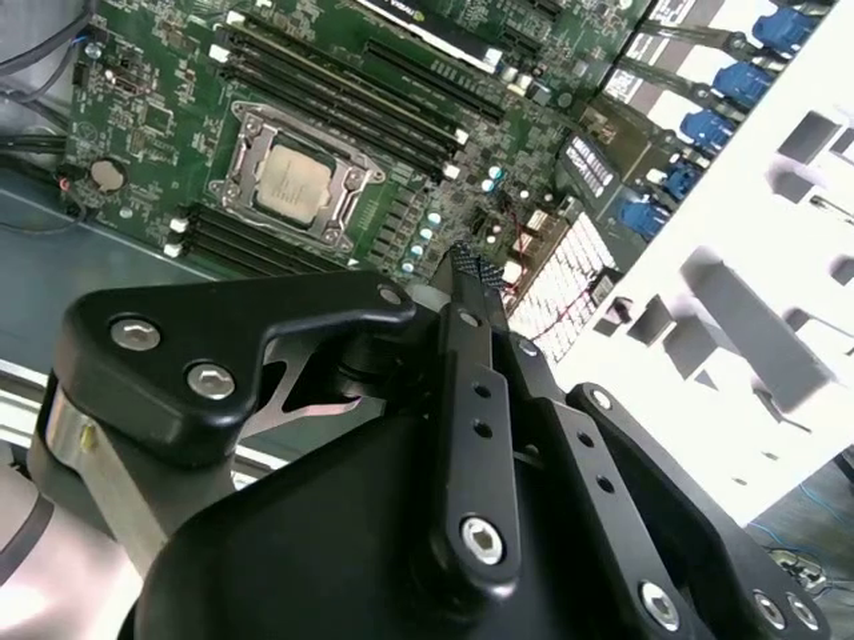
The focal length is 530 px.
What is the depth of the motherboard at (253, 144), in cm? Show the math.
True size ≈ 31.8 cm
Edge pixels: (68, 144), (565, 144)
Size in the image = 565 - 68 = 497 px
Distance from the camera = focal length · true size / size in the image = 530 · 31.8 / 497 = 33.9 cm
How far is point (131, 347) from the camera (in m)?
0.071
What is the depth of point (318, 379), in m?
0.107
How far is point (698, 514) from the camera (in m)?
0.089
